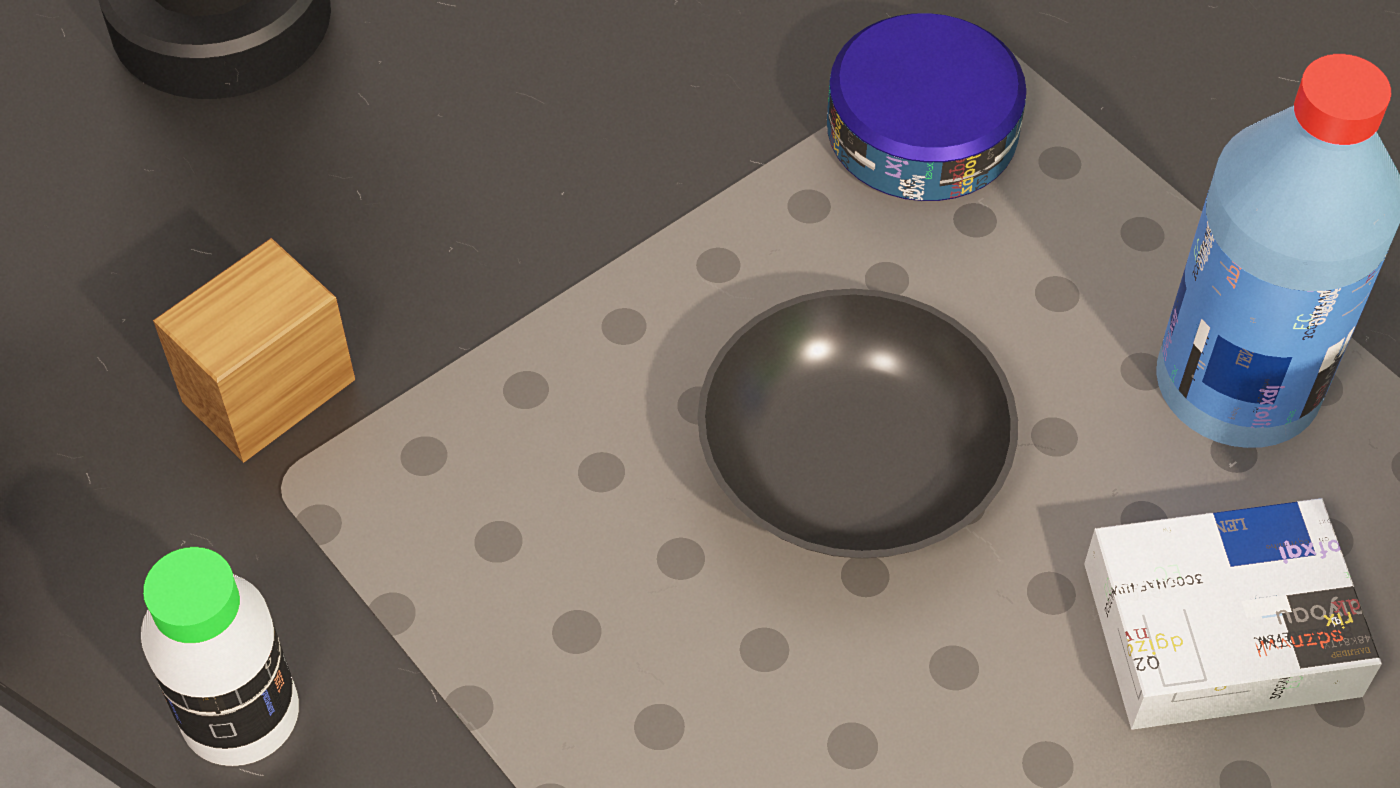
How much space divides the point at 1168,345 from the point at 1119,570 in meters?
0.11

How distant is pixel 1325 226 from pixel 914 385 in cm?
18.6

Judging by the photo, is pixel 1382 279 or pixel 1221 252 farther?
pixel 1382 279

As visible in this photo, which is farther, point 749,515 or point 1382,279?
point 1382,279

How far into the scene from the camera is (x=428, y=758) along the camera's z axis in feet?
2.65

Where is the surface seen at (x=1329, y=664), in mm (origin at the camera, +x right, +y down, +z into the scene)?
(229, 98, 793)

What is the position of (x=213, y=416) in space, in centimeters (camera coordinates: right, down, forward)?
(-19.3, 0.9, 86.7)

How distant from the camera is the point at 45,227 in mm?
944

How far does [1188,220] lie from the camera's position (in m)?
0.94

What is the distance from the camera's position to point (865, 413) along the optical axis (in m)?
0.88

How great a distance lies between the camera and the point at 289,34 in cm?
97.0

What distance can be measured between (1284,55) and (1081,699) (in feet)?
1.14

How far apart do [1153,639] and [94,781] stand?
1.24 metres

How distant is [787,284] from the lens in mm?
924

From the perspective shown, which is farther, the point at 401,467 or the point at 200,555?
the point at 401,467

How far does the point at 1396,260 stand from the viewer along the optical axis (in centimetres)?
93.4

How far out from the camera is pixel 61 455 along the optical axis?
0.88 meters

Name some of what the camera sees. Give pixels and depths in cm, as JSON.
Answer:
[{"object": "can", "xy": [925, 106], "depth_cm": 93.3}, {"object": "box", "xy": [1229, 613], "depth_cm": 80.4}]
